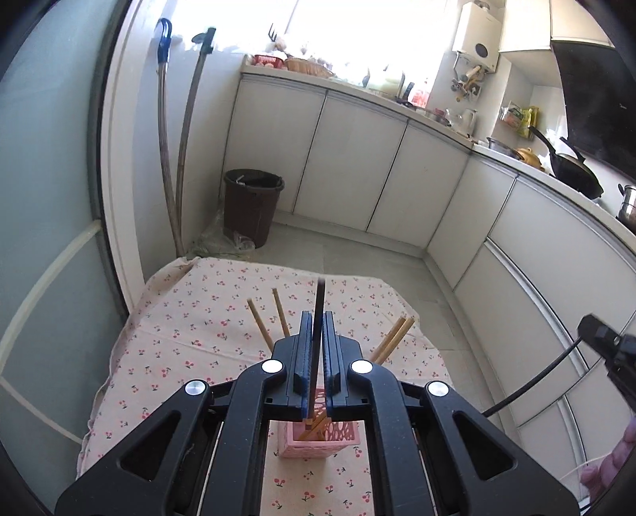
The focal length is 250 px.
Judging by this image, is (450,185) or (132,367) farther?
(450,185)

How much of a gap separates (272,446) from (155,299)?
1.113ft

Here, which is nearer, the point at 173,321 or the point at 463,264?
the point at 173,321

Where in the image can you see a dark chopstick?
[319, 293]

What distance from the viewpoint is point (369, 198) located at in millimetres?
1205

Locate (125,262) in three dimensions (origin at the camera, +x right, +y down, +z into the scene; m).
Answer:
(-0.321, 0.005, 0.316)

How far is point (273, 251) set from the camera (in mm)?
1097

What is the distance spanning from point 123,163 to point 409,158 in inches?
45.71

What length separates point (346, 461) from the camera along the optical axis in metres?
0.254

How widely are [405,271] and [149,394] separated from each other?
126.0cm

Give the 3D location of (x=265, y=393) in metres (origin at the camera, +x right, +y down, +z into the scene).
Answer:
(-0.017, 0.042, 0.068)

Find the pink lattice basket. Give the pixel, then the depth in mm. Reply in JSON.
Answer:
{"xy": [338, 435], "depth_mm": 241}

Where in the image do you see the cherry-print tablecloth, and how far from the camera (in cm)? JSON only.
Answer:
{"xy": [191, 318], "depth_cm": 38.9}

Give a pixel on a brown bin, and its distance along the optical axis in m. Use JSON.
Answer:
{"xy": [253, 206], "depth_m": 0.918}

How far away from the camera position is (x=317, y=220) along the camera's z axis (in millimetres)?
1282

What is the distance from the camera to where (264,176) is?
106.7cm

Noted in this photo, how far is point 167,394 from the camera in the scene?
0.262m

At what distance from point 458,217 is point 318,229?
756mm

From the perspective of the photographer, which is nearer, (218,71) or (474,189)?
(218,71)

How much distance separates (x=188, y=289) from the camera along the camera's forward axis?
1.443 ft

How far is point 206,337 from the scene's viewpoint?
1.208ft
